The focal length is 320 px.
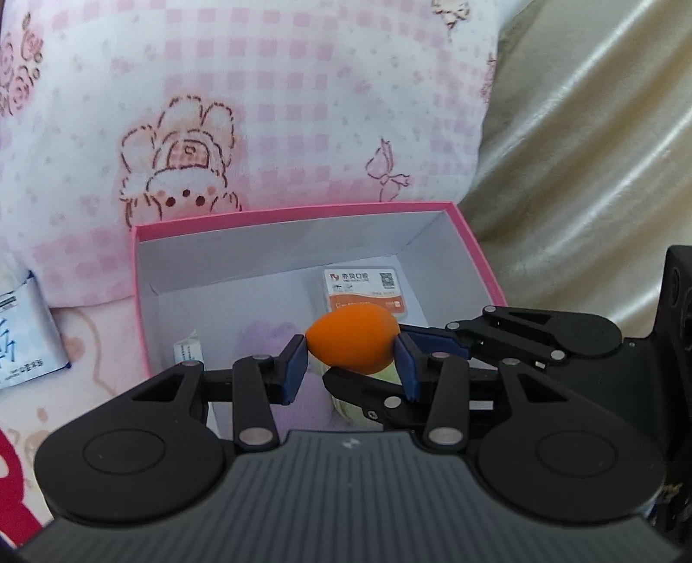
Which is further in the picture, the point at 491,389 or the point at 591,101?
the point at 591,101

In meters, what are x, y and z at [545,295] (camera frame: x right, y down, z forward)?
(0.381, 0.055, 0.541)

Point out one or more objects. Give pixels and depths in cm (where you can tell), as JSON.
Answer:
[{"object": "pink box", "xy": [303, 217], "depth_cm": 23.3}, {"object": "packet", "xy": [24, 342]}, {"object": "orange egg", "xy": [353, 338], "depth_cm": 15.0}, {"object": "card", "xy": [363, 288], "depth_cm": 30.4}]

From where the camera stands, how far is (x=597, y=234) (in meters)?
0.45

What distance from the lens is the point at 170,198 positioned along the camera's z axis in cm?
21.1

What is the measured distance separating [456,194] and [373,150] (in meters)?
0.18

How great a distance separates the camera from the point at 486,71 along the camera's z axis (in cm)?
35.9

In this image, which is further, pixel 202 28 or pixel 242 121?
pixel 242 121

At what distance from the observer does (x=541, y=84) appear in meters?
0.46

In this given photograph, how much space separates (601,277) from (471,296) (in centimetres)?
35.9

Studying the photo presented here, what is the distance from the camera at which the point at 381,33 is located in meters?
0.25

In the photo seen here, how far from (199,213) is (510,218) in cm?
61.5

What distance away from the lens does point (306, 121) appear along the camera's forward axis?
0.26 metres

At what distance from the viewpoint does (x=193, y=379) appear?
83mm

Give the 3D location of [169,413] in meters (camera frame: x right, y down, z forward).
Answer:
(-0.041, 0.034, 0.061)

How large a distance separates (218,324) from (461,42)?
0.41 meters

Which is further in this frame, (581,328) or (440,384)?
(581,328)

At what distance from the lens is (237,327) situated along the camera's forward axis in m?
0.27
